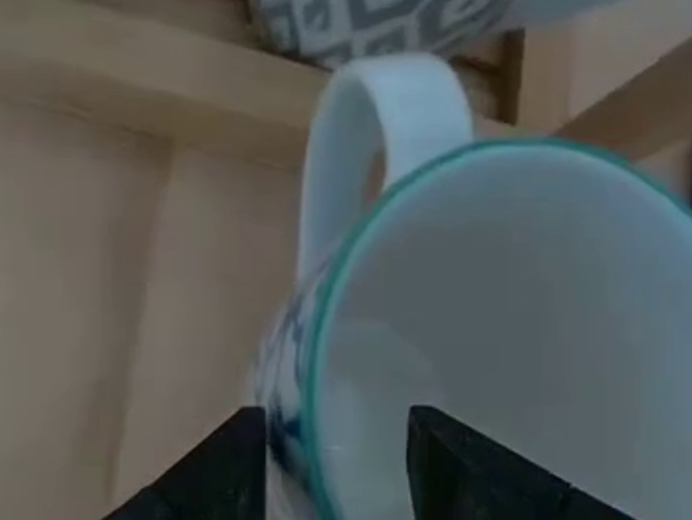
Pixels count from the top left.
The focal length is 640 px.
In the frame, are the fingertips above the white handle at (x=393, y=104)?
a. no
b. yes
a
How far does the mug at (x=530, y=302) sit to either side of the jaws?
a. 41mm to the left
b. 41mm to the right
b
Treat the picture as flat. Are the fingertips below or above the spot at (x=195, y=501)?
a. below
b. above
b
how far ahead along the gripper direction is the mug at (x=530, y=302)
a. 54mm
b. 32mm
b
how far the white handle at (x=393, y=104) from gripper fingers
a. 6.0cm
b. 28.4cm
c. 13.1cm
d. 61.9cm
a
